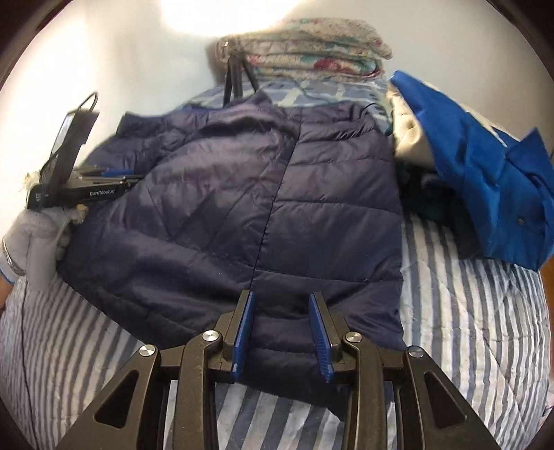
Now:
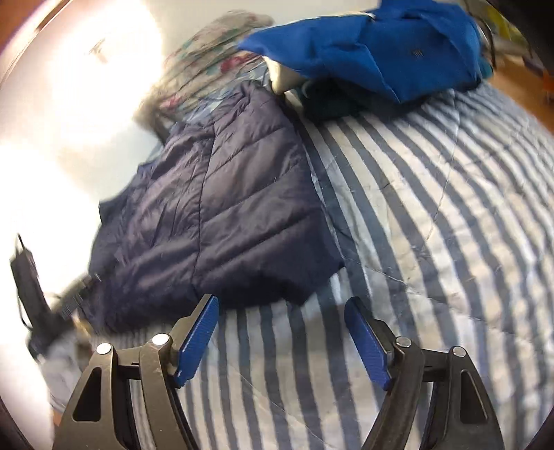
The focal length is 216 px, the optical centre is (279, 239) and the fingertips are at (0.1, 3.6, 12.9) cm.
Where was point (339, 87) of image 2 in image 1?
[451, 198]
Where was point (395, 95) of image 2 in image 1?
[488, 248]
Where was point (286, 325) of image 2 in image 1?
[304, 418]
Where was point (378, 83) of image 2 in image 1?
[487, 232]
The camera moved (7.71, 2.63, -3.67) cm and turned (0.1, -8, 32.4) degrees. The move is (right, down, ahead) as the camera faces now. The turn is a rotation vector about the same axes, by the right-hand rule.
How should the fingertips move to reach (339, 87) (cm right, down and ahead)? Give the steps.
Same point in image 1: (451, 198)
Lens distortion: too large to triangulate
Estimated depth ≈ 16.2 cm
Right of the camera ≈ 5.8 cm
Down from the camera ≈ -14.6 cm
Offset = (right, down, depth) - fingertips = (5.8, -14.6, 16.2) - (0.1, 3.6, 12.9) = (5.7, -18.2, 3.3) cm
Between the fingers? no
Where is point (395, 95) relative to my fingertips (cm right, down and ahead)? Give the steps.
Same point in image 1: (488, 248)
Lens distortion: too large to triangulate
Estimated depth ≈ 13.3 cm
Right of the camera ≈ 10.0 cm
Down from the camera ≈ -12.4 cm
Offset = (right, down, depth) - fingertips = (10.0, -12.4, 13.3) - (0.1, 3.6, 12.9) = (9.9, -16.0, 0.4) cm
Between the fingers? no
